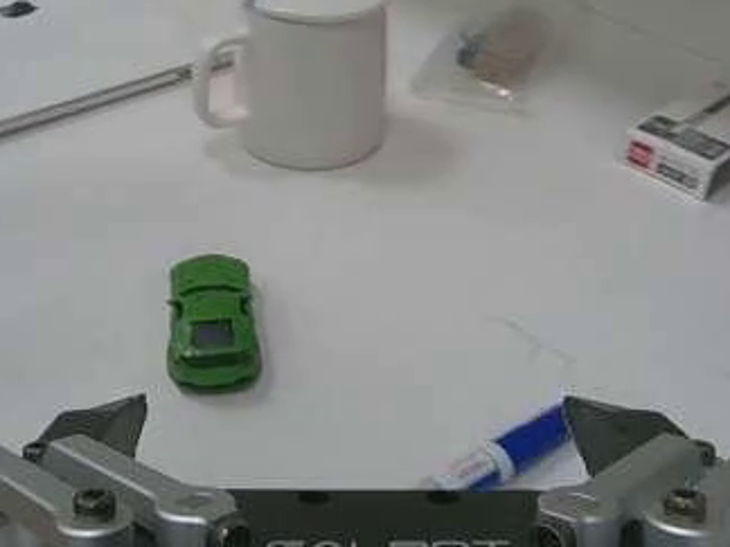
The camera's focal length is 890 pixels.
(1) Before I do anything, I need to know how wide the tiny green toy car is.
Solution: 0.035 m
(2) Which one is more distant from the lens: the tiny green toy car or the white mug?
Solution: the white mug
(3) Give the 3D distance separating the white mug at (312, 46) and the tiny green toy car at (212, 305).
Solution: 0.167 m
